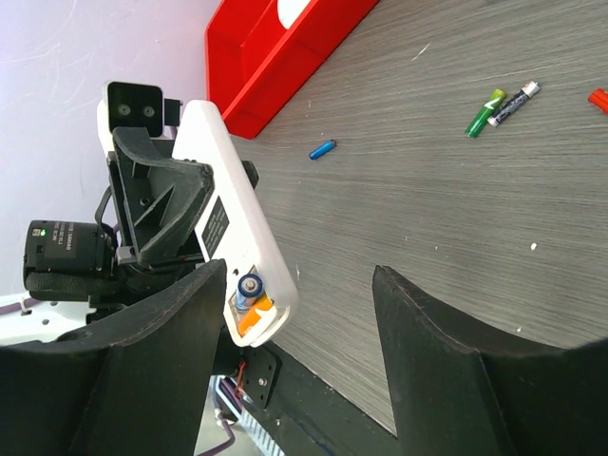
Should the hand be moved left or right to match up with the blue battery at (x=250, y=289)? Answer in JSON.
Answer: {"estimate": "left"}
